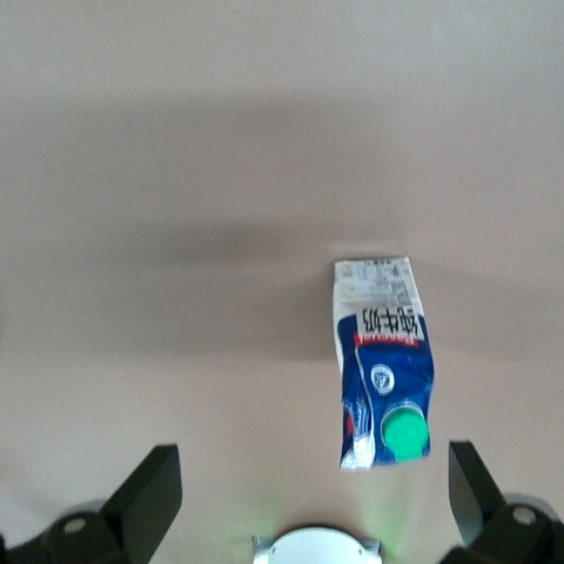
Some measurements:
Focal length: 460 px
To center on the green cap at (x=405, y=428), the arm must translate right.
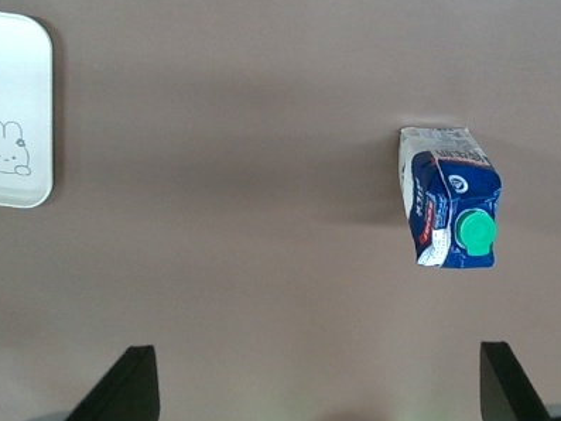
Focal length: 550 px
To center on the green cap at (x=475, y=228), the arm must translate right.
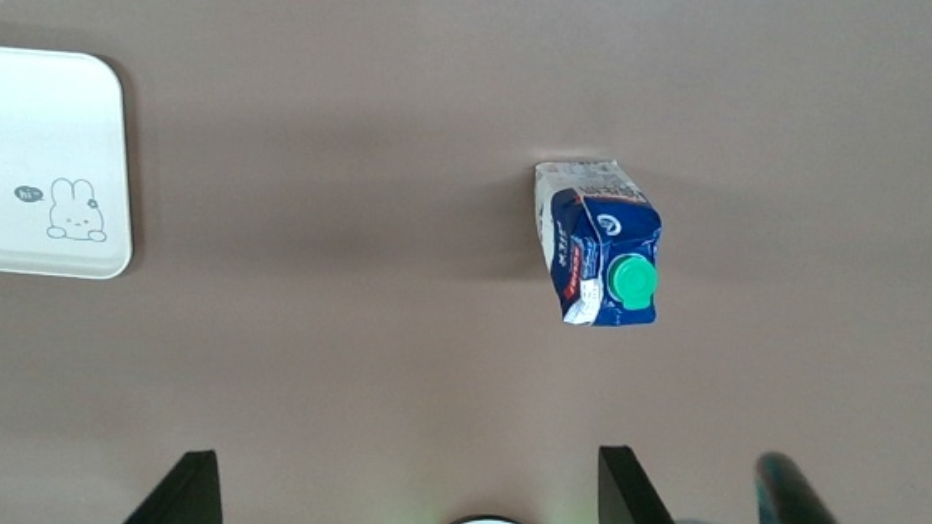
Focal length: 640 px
To center on the green cap at (x=631, y=276), the arm must translate right.
